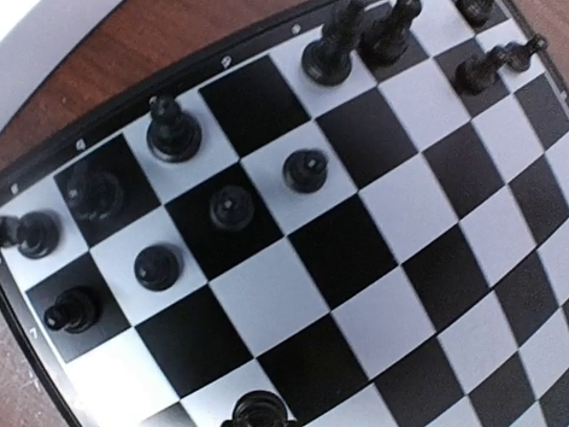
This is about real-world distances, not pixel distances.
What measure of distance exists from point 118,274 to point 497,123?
0.167 meters

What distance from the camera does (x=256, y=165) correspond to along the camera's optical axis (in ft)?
0.476

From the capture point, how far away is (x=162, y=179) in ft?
0.459

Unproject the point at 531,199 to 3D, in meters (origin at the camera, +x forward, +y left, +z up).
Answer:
(0.161, -0.111, 0.007)

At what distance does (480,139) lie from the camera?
16.0 centimetres

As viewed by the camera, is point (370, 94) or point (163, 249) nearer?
point (163, 249)

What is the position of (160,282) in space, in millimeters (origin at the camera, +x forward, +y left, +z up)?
(130, 41, -23)

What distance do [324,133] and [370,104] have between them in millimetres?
23

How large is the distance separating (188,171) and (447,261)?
10.4 centimetres

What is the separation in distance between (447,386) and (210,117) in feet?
0.460

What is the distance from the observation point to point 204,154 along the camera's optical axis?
0.143m

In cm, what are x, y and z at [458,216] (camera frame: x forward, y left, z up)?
(15.5, -7.0, -0.1)

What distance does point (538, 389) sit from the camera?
0.154 m

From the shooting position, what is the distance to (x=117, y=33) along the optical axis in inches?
6.27

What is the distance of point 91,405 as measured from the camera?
12.8 centimetres

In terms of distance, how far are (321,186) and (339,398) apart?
78mm

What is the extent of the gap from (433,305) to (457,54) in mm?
109

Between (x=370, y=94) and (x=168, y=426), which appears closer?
(x=168, y=426)

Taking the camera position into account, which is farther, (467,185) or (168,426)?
(467,185)

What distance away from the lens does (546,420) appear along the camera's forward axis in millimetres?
153

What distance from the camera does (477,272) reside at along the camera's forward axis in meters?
0.154
